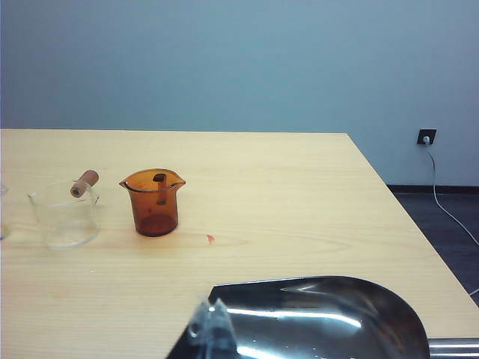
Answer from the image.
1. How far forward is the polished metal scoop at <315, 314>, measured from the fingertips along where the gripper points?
4.4 inches ahead.
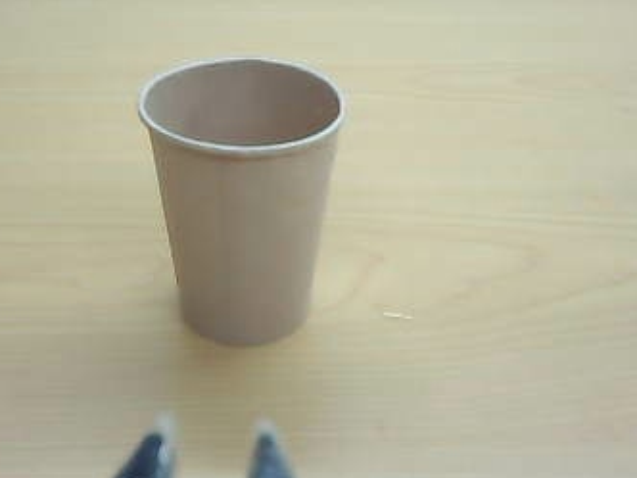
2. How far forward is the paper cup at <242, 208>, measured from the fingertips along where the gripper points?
7.1 inches ahead.
